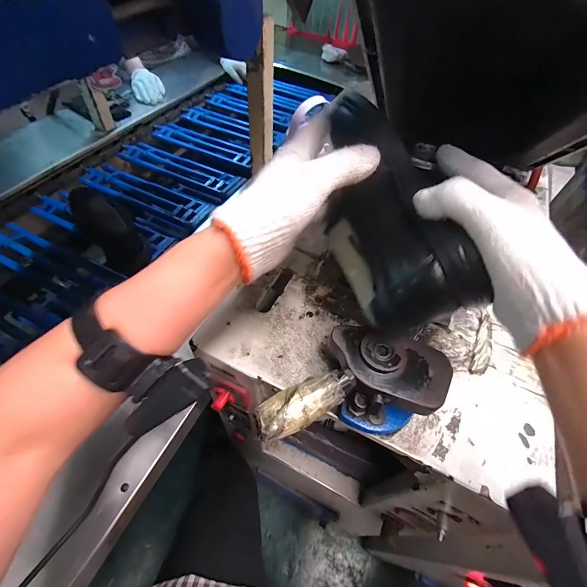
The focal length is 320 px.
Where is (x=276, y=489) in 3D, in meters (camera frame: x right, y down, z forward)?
(-0.057, 0.653, 1.042)

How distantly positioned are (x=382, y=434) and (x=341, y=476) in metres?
0.379

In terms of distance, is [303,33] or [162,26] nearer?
[162,26]

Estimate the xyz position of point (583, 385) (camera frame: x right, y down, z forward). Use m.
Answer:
(0.172, 0.055, 0.186)

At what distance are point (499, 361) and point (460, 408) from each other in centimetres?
8.5

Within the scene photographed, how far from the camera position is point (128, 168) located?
3.505ft

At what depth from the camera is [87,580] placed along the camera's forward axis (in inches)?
14.65

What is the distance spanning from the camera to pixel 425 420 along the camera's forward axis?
32.7 cm

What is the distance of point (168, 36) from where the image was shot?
44.4cm

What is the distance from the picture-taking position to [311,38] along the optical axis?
1.727 metres

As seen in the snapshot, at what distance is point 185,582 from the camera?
441 mm

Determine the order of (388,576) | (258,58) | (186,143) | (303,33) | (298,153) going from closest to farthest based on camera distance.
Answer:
(298,153)
(258,58)
(388,576)
(186,143)
(303,33)

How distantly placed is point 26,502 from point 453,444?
1.160 ft

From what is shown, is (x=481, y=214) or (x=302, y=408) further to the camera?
(x=302, y=408)

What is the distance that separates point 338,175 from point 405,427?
25.5 cm

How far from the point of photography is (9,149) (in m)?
0.946

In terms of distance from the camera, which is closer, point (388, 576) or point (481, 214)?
point (481, 214)

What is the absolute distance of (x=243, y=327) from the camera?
1.258ft

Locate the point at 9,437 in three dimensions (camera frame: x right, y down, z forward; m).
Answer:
(-0.186, 0.094, 0.206)

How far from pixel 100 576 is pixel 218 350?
0.979 metres

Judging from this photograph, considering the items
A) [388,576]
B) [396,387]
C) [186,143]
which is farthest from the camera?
[186,143]

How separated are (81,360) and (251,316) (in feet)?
0.662

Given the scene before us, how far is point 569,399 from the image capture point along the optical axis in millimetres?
194
